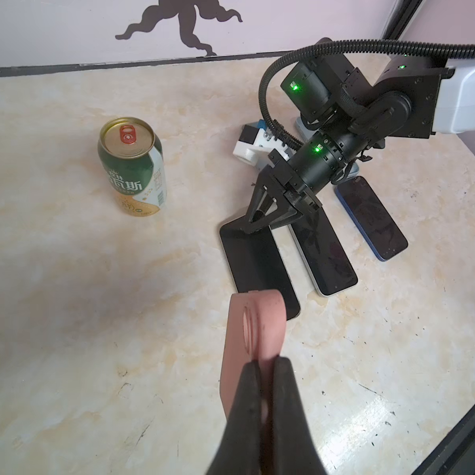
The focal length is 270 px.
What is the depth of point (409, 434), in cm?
33.4
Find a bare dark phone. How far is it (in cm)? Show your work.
Location: (256, 266)
Edge pixels: (234, 280), (282, 261)
Apparent span = √((282 − 234)² + (280 − 261)²) = 52 px
Physical span ≈ 7.6 cm
Distance from the camera = focal length × physical span ÷ apparent span = 270 × 7.6 ÷ 52 = 39.5 cm
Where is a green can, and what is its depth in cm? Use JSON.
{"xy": [130, 149], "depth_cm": 28.0}
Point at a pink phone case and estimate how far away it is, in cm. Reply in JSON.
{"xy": [256, 323], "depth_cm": 9.7}
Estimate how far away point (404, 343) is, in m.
0.385
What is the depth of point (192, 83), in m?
0.508
